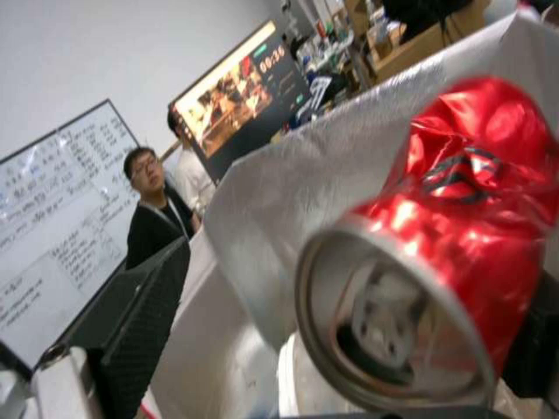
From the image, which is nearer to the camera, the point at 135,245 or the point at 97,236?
the point at 135,245

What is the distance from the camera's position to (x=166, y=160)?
2.915 meters

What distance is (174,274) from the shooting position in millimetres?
105

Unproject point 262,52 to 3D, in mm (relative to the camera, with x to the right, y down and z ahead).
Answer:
(-77, -595, 1391)

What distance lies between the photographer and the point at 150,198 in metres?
1.684

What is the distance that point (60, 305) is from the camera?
1.939m

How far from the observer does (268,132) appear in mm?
1432

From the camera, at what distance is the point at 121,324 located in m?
0.077

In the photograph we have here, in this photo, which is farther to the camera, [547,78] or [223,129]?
[223,129]

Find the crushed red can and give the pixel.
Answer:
(465, 233)

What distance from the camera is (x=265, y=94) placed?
141.1 cm

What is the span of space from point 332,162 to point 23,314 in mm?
2308

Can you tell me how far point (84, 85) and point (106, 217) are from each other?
3.002 feet

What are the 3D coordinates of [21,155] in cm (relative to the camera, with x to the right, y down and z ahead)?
(-180.8, -30.1, 196.7)

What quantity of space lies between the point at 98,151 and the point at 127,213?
1.496 feet

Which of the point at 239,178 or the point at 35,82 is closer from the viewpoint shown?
the point at 239,178

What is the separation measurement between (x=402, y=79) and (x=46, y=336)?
2.399 m

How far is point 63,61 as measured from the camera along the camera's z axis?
235.5 cm
